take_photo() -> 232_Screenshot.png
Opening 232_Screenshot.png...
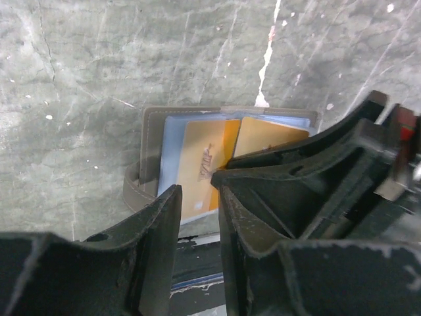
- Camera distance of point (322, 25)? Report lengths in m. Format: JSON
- {"result_m": 0.204}
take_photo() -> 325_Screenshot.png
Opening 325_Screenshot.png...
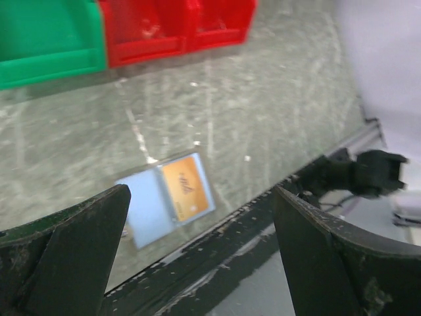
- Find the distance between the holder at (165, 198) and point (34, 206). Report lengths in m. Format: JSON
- {"result_m": 0.157}
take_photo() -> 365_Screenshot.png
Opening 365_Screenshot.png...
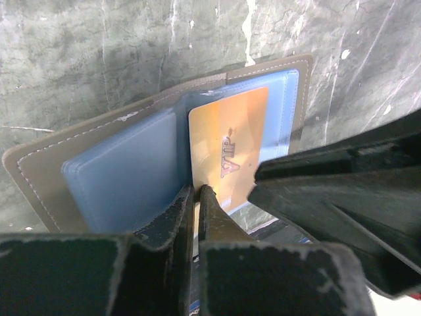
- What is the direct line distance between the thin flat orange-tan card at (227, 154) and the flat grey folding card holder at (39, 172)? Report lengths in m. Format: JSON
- {"result_m": 0.091}
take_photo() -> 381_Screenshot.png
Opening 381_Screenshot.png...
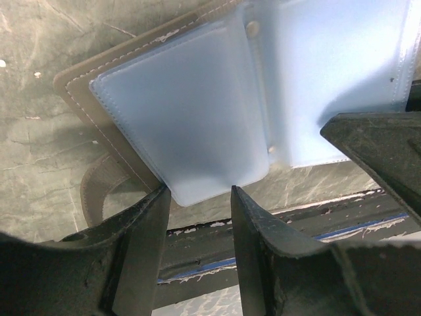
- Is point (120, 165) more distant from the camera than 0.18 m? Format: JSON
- {"result": false}
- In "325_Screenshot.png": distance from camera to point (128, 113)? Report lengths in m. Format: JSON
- {"result_m": 0.358}
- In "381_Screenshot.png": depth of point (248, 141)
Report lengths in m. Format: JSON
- {"result_m": 0.138}
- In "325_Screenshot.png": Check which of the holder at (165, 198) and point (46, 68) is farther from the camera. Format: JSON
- {"result": "holder at (165, 198)"}
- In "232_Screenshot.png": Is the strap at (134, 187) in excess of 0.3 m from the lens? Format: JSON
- {"result": false}
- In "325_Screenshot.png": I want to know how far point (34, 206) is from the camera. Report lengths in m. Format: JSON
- {"result_m": 0.295}
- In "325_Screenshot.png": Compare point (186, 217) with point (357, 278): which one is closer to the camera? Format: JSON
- {"result": "point (357, 278)"}
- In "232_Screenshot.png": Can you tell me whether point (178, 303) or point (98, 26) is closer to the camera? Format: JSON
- {"result": "point (98, 26)"}
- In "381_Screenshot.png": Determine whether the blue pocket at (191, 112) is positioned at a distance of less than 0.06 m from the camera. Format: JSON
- {"result": false}
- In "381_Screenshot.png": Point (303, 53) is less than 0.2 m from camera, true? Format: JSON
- {"result": true}
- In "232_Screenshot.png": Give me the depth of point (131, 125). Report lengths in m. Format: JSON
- {"result_m": 0.180}
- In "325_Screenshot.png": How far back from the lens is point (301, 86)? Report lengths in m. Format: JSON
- {"result_m": 0.559}
